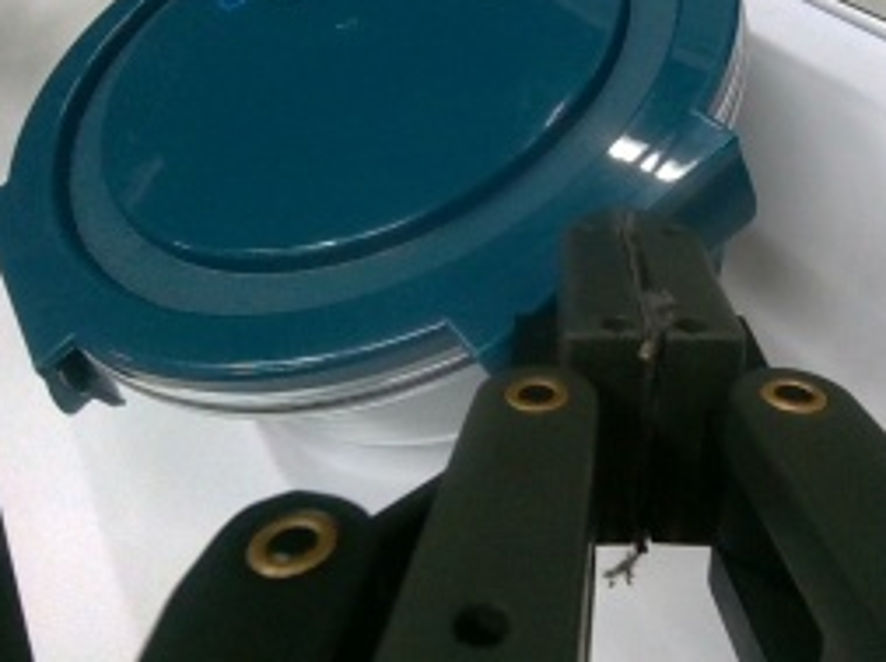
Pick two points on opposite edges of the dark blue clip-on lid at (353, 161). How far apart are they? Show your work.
True span: about 12.0 cm
Opposite edges: (8, 282), (741, 26)
Span in the image = sqrt((741 - 8)^2 + (282 - 26)^2) = 776 px
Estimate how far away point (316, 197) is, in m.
0.111
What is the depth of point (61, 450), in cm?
19.1
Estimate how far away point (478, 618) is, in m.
0.049
